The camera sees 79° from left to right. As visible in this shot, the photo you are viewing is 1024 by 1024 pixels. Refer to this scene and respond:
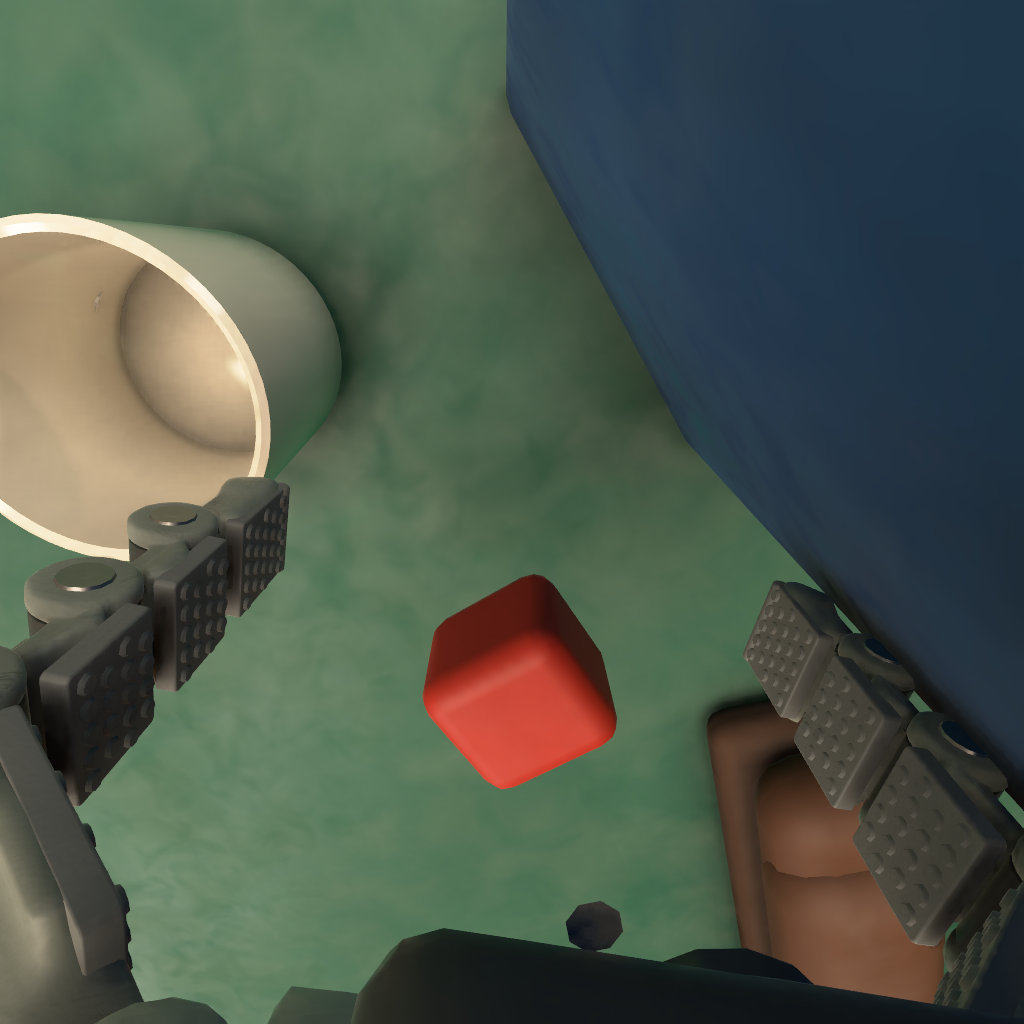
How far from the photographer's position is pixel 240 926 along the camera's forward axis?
40.4 cm

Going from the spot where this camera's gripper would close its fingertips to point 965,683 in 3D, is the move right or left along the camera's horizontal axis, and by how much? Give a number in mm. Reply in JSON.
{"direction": "right", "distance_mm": 61}

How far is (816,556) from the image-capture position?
0.140m

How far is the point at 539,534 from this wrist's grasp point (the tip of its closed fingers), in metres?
0.144

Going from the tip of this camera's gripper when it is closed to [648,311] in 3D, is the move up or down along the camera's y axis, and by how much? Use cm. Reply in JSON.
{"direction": "up", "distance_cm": 7.2}

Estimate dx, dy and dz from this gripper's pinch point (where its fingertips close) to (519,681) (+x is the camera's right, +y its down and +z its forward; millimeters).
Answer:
(-2, 29, 10)

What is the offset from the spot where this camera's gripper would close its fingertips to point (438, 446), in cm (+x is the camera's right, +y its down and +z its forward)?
(-3.6, -4.4, 12.5)

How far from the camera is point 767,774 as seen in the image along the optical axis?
11.79 inches

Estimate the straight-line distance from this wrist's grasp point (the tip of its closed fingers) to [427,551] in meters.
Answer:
0.153

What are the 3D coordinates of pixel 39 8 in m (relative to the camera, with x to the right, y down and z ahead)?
(-0.161, -0.172, 0.211)

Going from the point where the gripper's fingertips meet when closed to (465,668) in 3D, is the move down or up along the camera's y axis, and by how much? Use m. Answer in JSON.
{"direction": "down", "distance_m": 0.027}

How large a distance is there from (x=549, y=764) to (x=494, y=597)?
49 mm

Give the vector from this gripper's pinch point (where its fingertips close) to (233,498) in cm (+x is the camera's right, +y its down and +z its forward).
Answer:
(-6.1, -1.8, -2.2)

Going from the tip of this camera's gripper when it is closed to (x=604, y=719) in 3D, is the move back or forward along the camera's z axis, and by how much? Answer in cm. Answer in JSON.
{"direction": "forward", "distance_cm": 1.9}

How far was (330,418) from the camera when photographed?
0.882 ft

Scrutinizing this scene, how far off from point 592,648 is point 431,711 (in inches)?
2.07

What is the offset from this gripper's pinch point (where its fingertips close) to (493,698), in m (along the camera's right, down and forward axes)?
(-0.009, 0.034, 0.012)

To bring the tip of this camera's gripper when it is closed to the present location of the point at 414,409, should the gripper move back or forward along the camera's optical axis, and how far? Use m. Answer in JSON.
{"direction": "forward", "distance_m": 0.119}

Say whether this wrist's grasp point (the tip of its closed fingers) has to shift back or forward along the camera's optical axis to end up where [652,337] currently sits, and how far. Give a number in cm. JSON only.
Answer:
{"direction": "forward", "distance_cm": 4.7}

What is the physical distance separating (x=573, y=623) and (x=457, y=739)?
4.6cm
